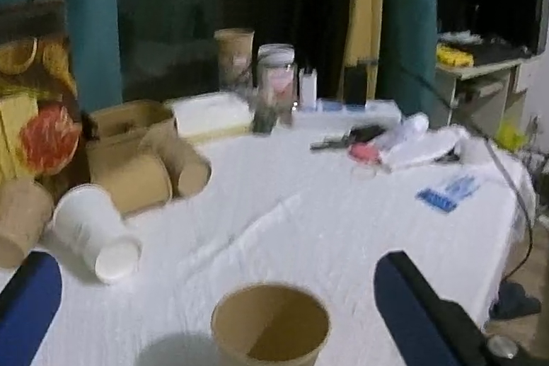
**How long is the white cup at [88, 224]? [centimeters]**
10.3

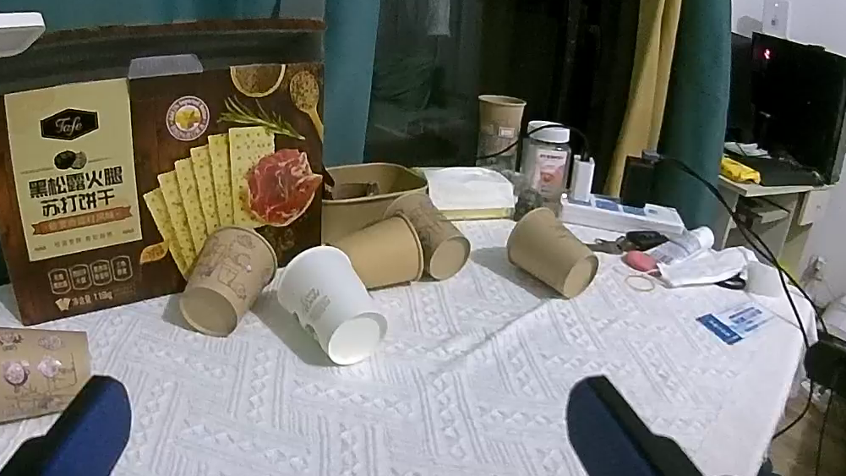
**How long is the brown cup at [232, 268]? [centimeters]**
10.4

